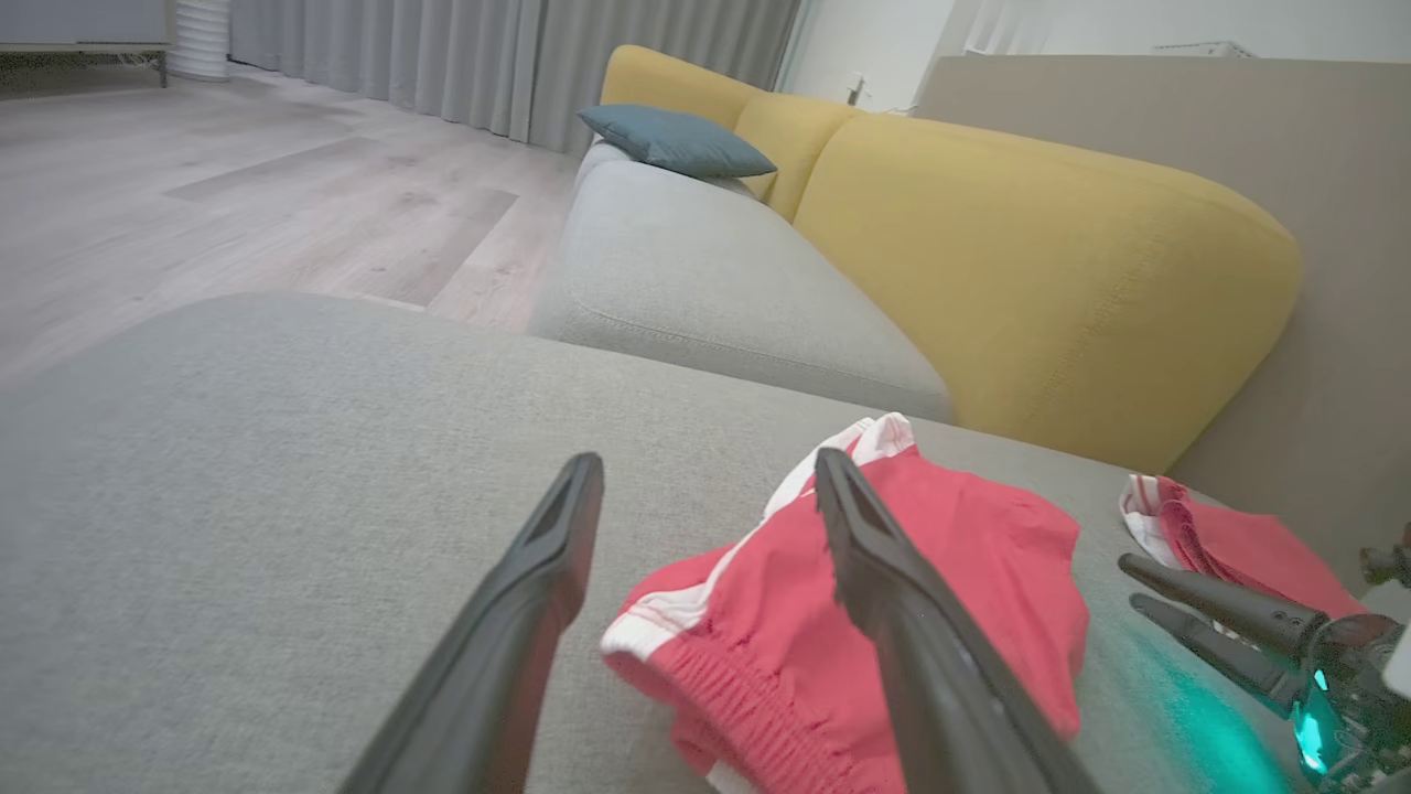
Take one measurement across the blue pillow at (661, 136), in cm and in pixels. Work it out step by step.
Real span ≈ 65.1 cm
Edges: (580, 113), (776, 169)
Apparent span = √((776 - 580)² + (169 - 113)²) = 204 px
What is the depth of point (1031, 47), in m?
1.577
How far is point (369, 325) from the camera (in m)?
0.366
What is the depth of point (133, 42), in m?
1.848
